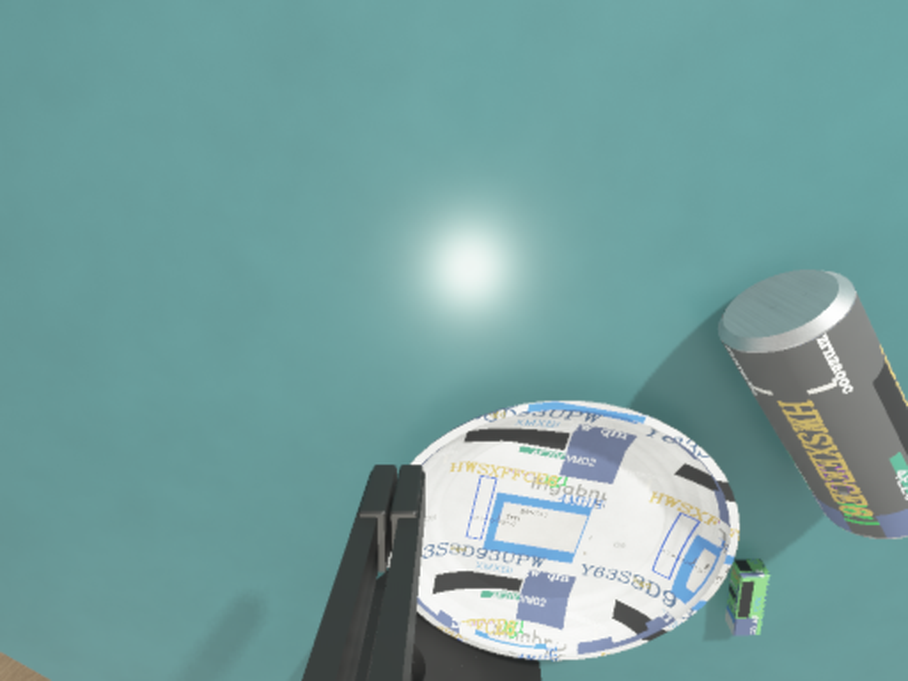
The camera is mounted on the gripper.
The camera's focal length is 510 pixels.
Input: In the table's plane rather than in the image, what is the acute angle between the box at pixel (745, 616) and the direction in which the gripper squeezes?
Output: approximately 82 deg
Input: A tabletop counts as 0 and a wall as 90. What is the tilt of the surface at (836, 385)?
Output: approximately 4 deg
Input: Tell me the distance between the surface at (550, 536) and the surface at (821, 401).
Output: approximately 0.17 m
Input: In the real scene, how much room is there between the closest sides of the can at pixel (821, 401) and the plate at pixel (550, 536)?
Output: approximately 0.03 m
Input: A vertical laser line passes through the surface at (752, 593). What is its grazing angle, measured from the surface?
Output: approximately 90 deg
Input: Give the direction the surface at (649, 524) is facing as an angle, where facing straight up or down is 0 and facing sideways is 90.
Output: approximately 0 deg
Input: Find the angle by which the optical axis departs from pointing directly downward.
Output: approximately 26 deg
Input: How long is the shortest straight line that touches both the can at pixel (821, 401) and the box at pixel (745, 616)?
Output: approximately 0.06 m
